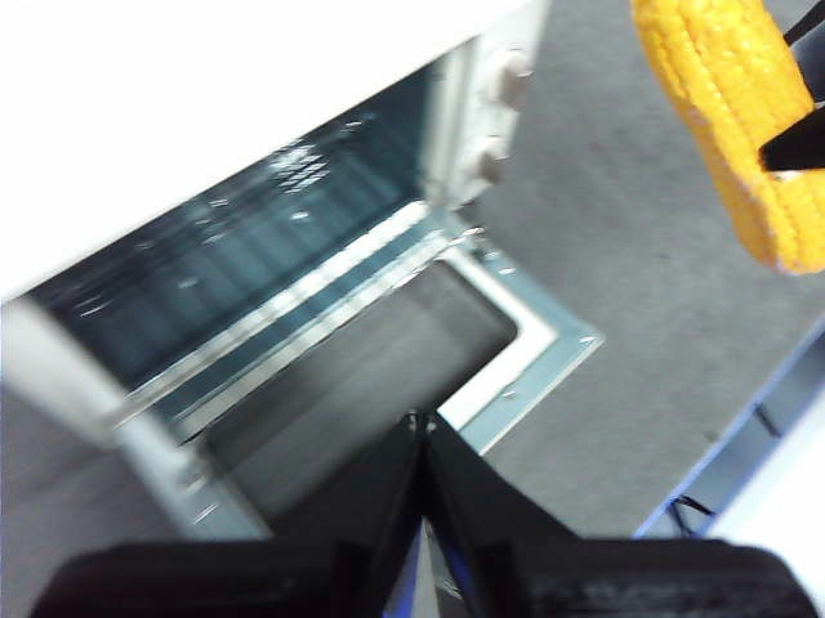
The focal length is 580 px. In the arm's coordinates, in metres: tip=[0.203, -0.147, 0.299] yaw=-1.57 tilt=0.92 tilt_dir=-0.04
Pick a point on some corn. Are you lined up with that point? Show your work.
Corn: at (723, 63)
Where the gripper would land if it went straight down: (398, 601)
Gap right in the image ≈ 0.101 m
Gap up in the image ≈ 0.136 m
Image right, in the arm's axes = (cos(yaw), sin(yaw)) = (cos(-1.57), sin(-1.57)) = (0.001, -1.000)
Image up, in the arm's axes = (-sin(yaw), cos(yaw)) = (1.000, 0.001)
Move = gap right × image right + gap up × image up = 0.101 × (0.001, -1.000) + 0.136 × (1.000, 0.001) = (0.136, -0.101) m
Target = tip + move = (0.203, -0.147) + (0.136, -0.101) = (0.339, -0.248) m
Length of the move = √(0.136² + (-0.101)²) = 0.169 m
Lined up (within 0.02 m)? 0.169 ≥ 0.02, so no
